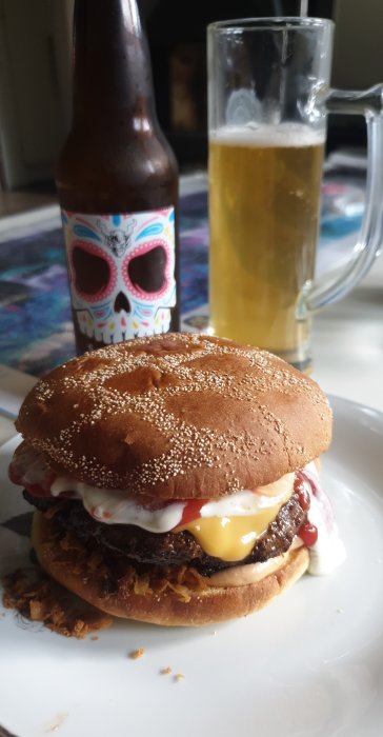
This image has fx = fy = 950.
### How far does the beef patty lie from the point of view of this shot? Answer in centimeters.
34.5 cm

### Estimate the distance that separates the hamburger located at <177, 479> and the beef patty located at <169, 541>. Answer in centimeters.
2.7 cm

### Checking: how far is the bottom bun located at <152, 596> from my camera right now? Answer in centimeters.
34.4 cm

### Is the hamburger farther from the camera than pixel <311, 114>, or is it the other way around?
pixel <311, 114>

### is pixel <369, 479> nearer to camera compared to pixel <128, 543>
no

### Report the depth value at the top bun located at <177, 418>. Answer in centimeters.
34.3 cm

### how far apart the top bun located at <177, 418> and the bottom bun located at <152, 596>
Answer in centimeters.
6.5 cm

